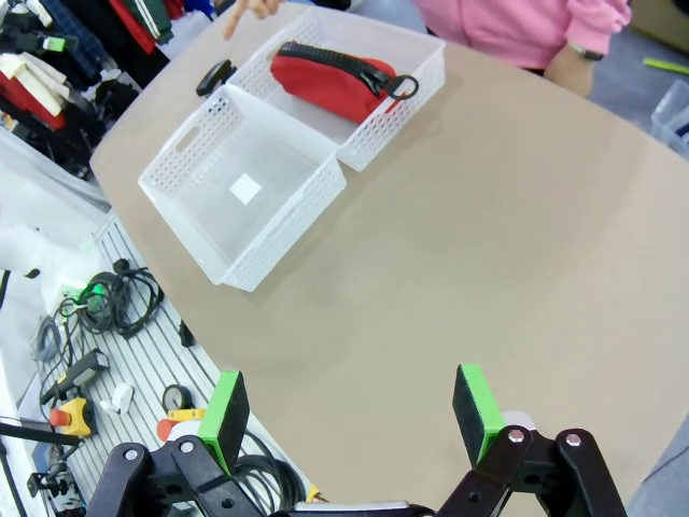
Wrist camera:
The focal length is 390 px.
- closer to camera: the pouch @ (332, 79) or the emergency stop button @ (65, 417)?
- the pouch
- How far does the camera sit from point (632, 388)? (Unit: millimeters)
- approximately 308 mm
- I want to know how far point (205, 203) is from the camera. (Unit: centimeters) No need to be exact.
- approximately 59 cm
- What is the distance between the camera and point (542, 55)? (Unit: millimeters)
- approximately 532 mm
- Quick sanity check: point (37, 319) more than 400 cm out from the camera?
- no
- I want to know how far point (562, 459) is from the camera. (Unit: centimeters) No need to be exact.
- approximately 8 cm
